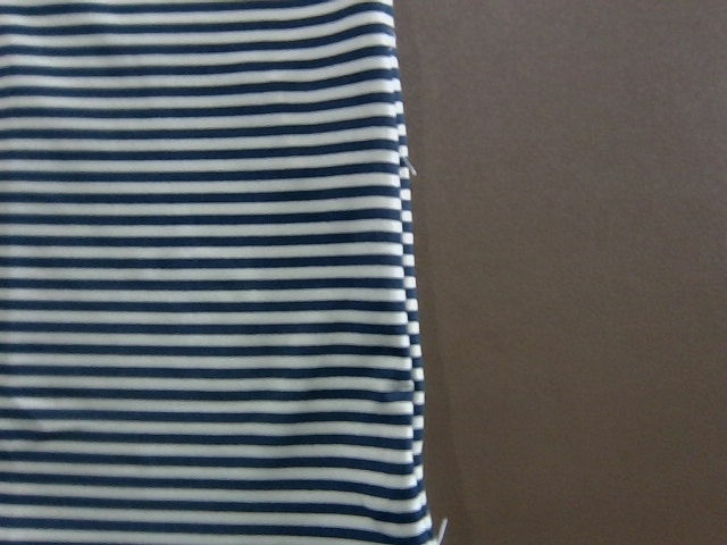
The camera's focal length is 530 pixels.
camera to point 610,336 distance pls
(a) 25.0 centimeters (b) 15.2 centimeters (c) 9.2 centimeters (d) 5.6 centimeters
b

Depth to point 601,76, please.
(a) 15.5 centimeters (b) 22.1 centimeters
a

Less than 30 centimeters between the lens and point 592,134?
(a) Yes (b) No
a

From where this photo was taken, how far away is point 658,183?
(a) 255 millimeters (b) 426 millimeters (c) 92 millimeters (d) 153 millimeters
d

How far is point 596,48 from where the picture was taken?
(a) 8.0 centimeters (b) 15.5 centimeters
b

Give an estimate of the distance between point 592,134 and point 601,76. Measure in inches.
0.7 inches

